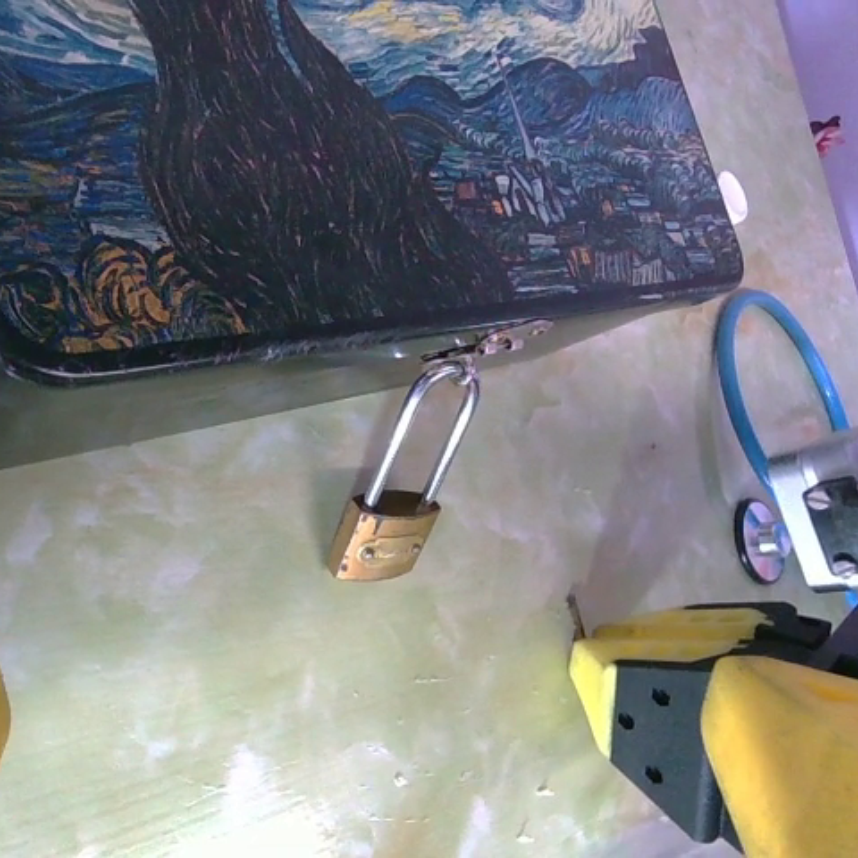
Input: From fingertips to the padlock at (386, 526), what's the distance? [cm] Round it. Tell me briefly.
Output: I'd put it at 11 cm.
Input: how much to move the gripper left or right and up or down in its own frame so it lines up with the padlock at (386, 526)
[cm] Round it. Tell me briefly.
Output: Move 1 cm right and 5 cm down.
